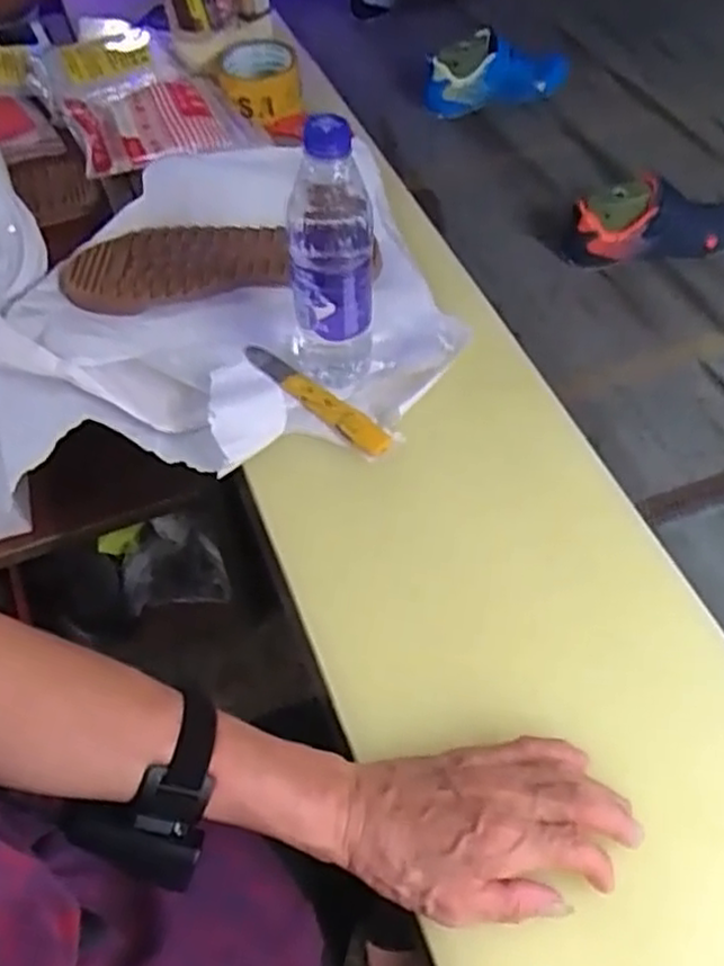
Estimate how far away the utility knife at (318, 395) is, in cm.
65.3
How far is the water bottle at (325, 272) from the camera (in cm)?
57.9
